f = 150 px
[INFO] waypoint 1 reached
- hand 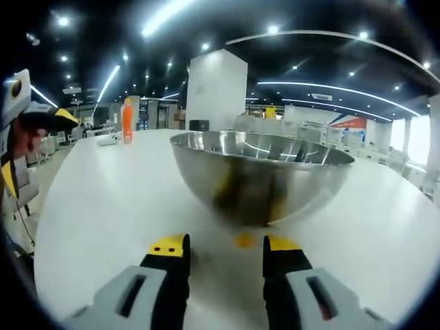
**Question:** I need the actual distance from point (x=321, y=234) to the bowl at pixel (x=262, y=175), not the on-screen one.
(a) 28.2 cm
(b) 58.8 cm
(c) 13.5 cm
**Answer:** (c)

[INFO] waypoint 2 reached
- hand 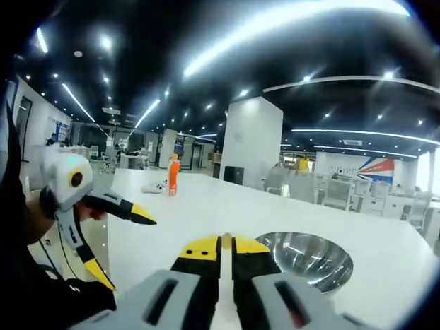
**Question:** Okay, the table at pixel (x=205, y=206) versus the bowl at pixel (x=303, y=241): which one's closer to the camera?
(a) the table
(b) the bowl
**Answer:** (b)

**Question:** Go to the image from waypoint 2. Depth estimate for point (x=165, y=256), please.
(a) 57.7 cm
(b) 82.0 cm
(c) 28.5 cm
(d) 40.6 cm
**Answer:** (c)

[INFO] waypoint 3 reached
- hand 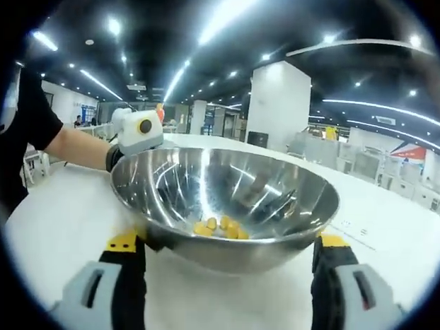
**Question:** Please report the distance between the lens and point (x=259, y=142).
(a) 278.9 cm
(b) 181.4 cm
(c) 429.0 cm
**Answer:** (a)

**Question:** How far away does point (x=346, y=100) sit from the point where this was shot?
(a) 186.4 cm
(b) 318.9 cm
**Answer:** (b)

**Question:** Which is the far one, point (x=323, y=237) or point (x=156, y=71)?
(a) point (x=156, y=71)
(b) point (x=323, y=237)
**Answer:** (a)

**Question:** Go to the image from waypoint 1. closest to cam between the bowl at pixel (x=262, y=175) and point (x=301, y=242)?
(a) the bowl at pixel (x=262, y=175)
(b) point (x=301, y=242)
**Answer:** (a)

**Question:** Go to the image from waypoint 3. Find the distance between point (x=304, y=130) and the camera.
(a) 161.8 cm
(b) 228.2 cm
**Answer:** (b)

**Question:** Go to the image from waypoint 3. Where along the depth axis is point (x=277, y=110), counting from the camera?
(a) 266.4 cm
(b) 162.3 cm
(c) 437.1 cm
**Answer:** (a)

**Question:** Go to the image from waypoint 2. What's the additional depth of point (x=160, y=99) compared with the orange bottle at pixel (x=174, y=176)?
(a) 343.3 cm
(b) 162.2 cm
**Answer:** (a)

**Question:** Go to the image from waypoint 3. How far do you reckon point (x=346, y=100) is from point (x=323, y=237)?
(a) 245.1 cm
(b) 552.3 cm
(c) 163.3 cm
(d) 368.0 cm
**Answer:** (b)

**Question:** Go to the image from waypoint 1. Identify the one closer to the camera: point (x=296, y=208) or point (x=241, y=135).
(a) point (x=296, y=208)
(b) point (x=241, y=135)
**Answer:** (a)

